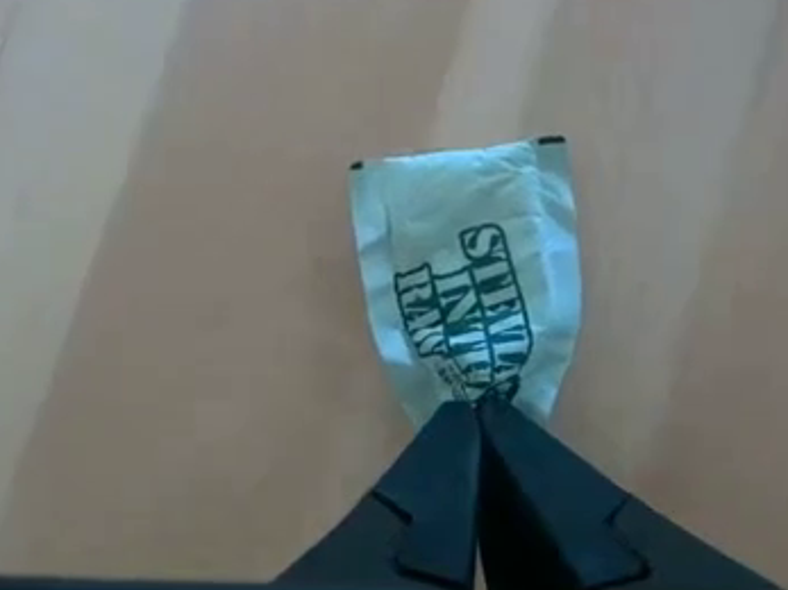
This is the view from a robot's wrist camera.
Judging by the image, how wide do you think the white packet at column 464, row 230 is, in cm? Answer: 2.9 cm
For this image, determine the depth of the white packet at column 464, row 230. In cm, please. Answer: 10.2 cm
